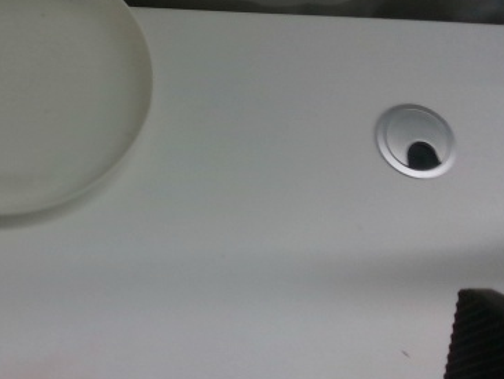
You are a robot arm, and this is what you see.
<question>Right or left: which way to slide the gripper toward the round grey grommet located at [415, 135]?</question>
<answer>right</answer>
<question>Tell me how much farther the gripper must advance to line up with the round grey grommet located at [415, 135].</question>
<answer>12.4 inches</answer>
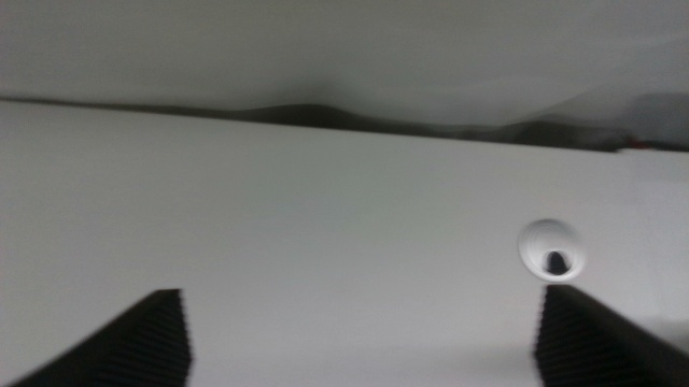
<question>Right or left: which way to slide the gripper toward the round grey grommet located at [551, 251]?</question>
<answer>right</answer>
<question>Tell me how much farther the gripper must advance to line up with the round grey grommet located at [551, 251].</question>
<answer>11.0 inches</answer>
